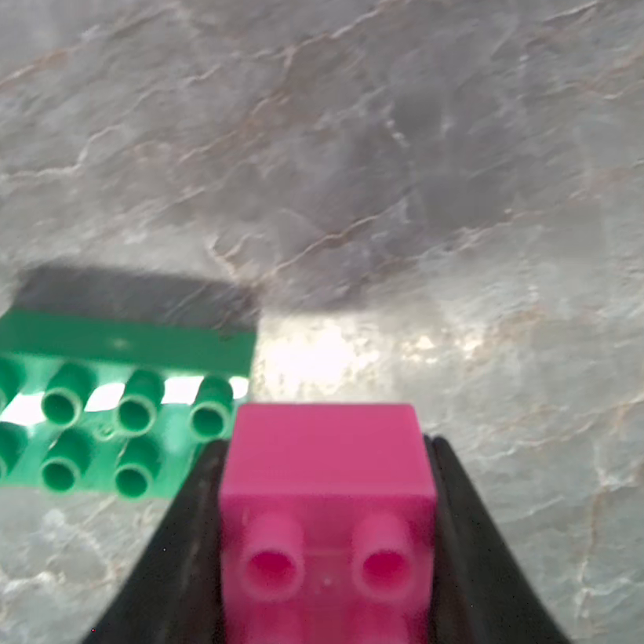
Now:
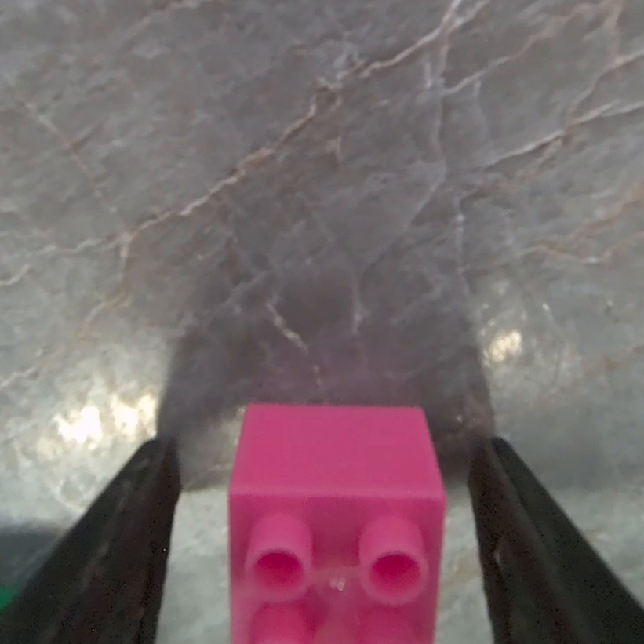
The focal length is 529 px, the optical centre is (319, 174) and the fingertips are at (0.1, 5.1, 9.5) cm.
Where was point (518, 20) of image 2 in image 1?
out of view
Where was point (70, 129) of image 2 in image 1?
out of view
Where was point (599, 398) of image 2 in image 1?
[607, 203]
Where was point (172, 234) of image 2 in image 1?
[323, 51]
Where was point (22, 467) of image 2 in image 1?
[187, 225]
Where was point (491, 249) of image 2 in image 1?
[542, 83]
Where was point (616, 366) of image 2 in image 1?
[621, 179]
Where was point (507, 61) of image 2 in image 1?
out of view
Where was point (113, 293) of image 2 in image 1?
[275, 92]
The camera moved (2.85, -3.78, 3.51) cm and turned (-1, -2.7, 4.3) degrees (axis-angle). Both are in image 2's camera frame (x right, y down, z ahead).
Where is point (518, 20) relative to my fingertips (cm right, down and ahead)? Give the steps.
Same point in image 1: out of view, so can't triangulate
Estimated depth ≈ 7.9 cm
Right of the camera ≈ 3.0 cm
Down from the camera ≈ -2.1 cm
Offset = (right, down, depth) − fingertips = (3.0, -2.1, 7.9) − (0.1, 5.1, 9.5) = (2.9, -7.2, -1.6) cm
Between the fingers? no
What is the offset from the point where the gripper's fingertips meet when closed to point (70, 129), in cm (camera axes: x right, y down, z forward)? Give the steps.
Same point in image 1: out of view, so can't triangulate
Estimated depth ≈ 8.2 cm
Right of the camera = (x − centre x) × depth / focal length = (70 − 319) × 8.2 / 529 = -3.9 cm
Down from the camera = (y − centre y) × depth / focal length = (129 − 174) × 8.2 / 529 = -0.7 cm
Offset = (right, down, depth) − fingertips = (-3.9, -0.7, 8.2) − (0.1, 5.1, 9.5) = (-4.0, -5.8, -1.3) cm
Between the fingers? no
